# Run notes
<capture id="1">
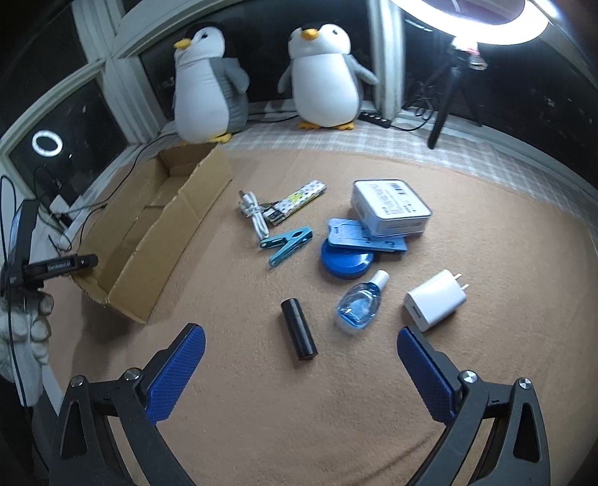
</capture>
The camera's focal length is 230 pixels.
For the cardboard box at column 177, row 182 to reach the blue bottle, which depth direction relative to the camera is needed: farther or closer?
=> closer
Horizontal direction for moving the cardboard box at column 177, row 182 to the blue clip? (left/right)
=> right
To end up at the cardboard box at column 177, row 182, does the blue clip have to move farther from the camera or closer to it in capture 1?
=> farther
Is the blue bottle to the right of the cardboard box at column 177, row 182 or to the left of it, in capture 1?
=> right
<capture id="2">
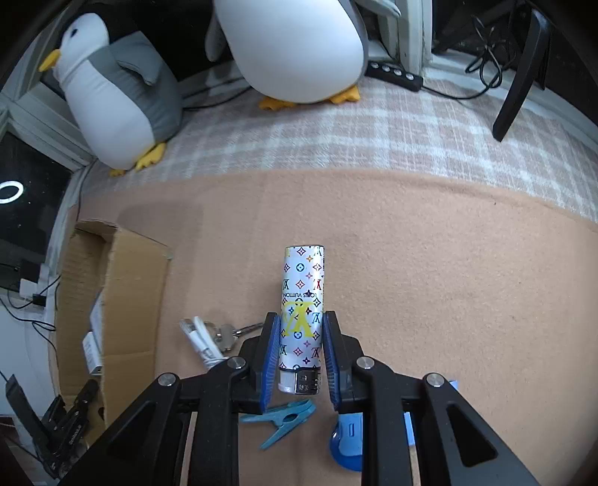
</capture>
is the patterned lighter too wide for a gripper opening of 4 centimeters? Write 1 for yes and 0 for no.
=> 0
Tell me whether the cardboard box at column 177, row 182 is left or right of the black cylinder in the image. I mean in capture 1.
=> left
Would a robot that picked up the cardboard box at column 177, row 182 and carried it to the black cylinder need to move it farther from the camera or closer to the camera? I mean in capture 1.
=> closer
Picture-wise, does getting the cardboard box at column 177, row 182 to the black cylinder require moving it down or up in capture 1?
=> down
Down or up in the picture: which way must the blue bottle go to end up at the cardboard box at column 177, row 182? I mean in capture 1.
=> up
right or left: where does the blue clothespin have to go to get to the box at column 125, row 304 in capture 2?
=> left
